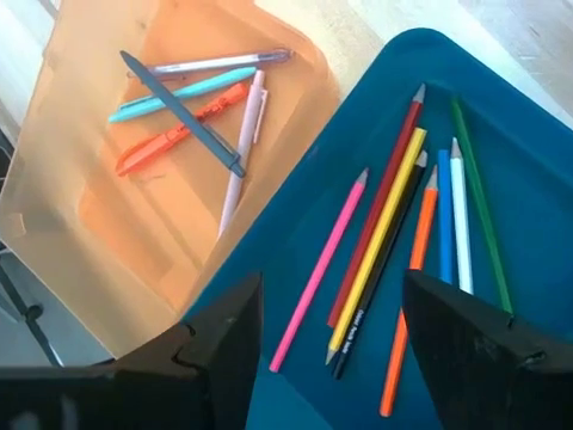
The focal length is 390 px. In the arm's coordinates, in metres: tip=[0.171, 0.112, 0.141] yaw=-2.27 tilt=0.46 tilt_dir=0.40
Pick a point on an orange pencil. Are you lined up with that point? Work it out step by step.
Orange pencil: pixel (431, 189)
Going straight down, the gripper lands at: (406, 212)
Gap right in the image ~ 0.014 m
Gap up in the image ~ 0.016 m
Image right, in the arm's axes = (cos(yaw), sin(yaw)) = (cos(-2.27), sin(-2.27)) = (-0.644, -0.765)
Image up, in the arm's axes = (-sin(yaw), cos(yaw)) = (0.765, -0.644)
Move = gap right * image right + gap up * image up = 0.014 * (-0.644, -0.765) + 0.016 * (0.765, -0.644) = (0.003, -0.021) m
Goal = tip + move = (0.171, 0.112) + (0.003, -0.021) = (0.174, 0.091) m
Length of the move = sqrt(0.003**2 + (-0.021)**2) = 0.021 m
Lined up (within 0.02 m)? 0.021 >= 0.02, so no
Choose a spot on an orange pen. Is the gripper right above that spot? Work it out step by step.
Orange pen: pixel (142, 153)
Going straight down, the gripper lands at: (406, 212)
Gap right in the image ~ -0.218 m
Gap up in the image ~ 0.037 m
Image right, in the arm's axes = (cos(yaw), sin(yaw)) = (cos(-2.27), sin(-2.27)) = (-0.644, -0.765)
Image up, in the arm's axes = (-sin(yaw), cos(yaw)) = (0.765, -0.644)
Move = gap right * image right + gap up * image up = -0.218 * (-0.644, -0.765) + 0.037 * (0.765, -0.644) = (0.169, 0.143) m
Goal = tip + move = (0.171, 0.112) + (0.169, 0.143) = (0.340, 0.255) m
Length of the move = sqrt(0.169**2 + 0.143**2) = 0.221 m
Lined up (within 0.02 m)? 0.221 >= 0.02, so no
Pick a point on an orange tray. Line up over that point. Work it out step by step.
Orange tray: pixel (110, 234)
Going straight down, the gripper lands at: (406, 212)
Gap right in the image ~ -0.265 m
Gap up in the image ~ -0.037 m
Image right, in the arm's axes = (cos(yaw), sin(yaw)) = (cos(-2.27), sin(-2.27)) = (-0.644, -0.765)
Image up, in the arm's axes = (-sin(yaw), cos(yaw)) = (0.765, -0.644)
Move = gap right * image right + gap up * image up = -0.265 * (-0.644, -0.765) + (-0.037) * (0.765, -0.644) = (0.142, 0.227) m
Goal = tip + move = (0.171, 0.112) + (0.142, 0.227) = (0.313, 0.339) m
Length of the move = sqrt(0.142**2 + 0.227**2) = 0.268 m
Already lined up (within 0.02 m)? 0.268 >= 0.02, so no
